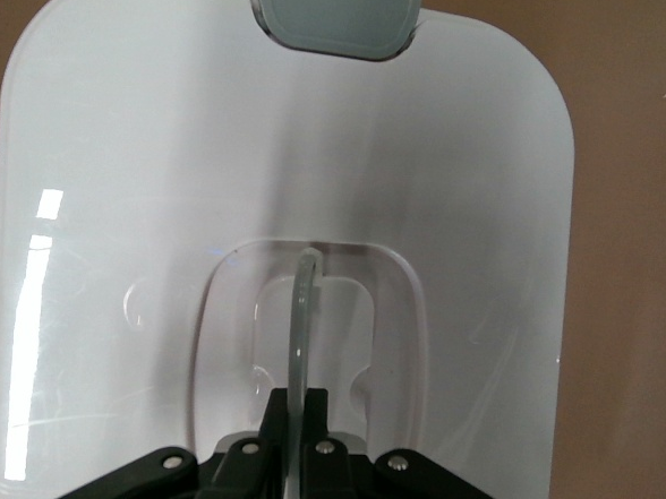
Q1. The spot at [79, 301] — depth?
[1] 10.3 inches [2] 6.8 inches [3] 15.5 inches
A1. 2

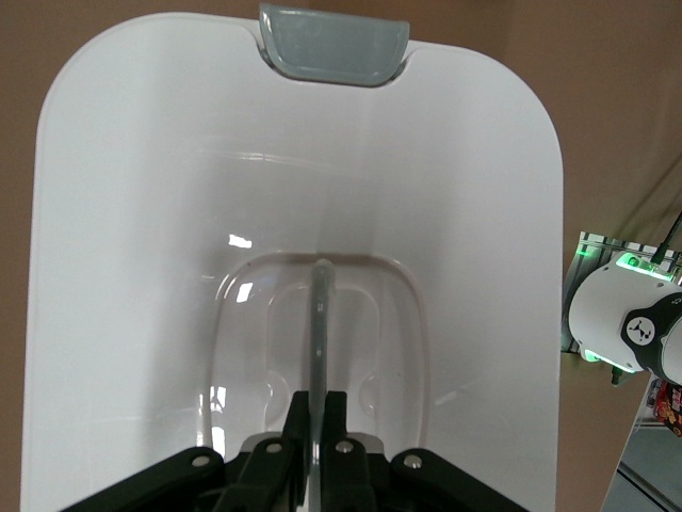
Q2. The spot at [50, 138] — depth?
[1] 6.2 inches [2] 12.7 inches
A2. 1

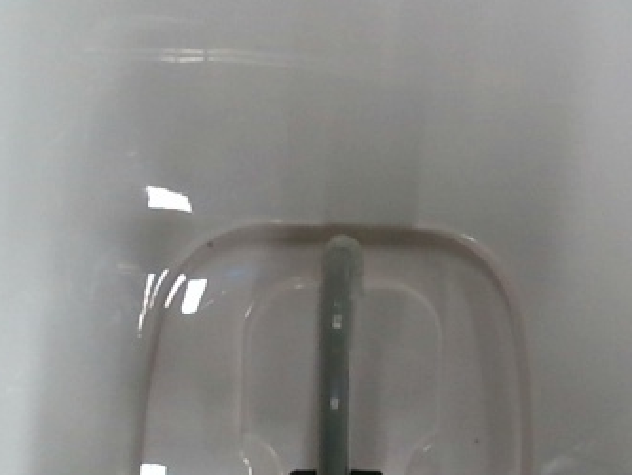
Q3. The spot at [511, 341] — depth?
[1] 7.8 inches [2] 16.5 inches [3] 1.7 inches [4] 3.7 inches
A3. 1

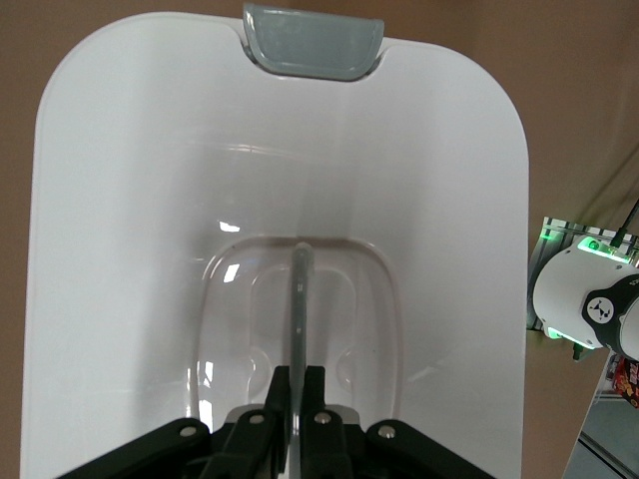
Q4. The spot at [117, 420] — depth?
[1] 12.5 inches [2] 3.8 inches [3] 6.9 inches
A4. 3

